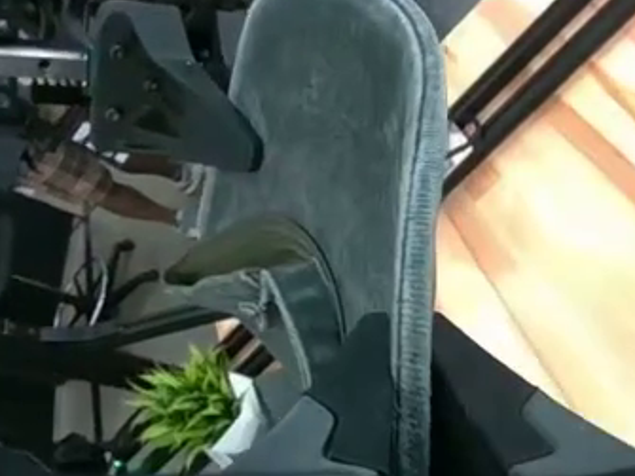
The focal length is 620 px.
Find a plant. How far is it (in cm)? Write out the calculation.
Position in the image: (186, 402)
Edge pixels: (146, 443), (224, 358)
Size in the image = sqrt((224 - 146)^2 + (443 - 358)^2) = 115 px
Physical size ≈ 11.9 cm
Distance = focal length * physical size / size in the image = 620 * 11.9 / 115 = 64.2 cm
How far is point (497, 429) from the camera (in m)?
0.07
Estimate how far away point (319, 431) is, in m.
0.07
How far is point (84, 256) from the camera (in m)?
3.27
